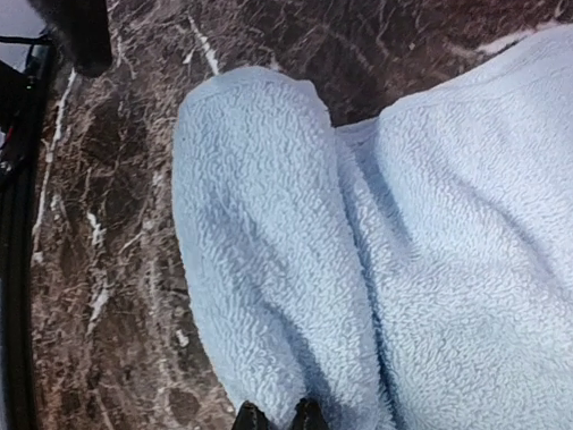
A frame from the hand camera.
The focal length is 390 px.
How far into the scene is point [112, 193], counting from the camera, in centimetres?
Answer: 21.2 cm
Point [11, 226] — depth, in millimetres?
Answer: 280 mm
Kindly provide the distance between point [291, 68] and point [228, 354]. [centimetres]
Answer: 13.7 cm
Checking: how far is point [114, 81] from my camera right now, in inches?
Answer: 10.3 in
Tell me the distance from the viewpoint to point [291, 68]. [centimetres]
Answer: 17.5 cm
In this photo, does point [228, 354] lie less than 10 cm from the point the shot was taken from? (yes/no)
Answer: yes
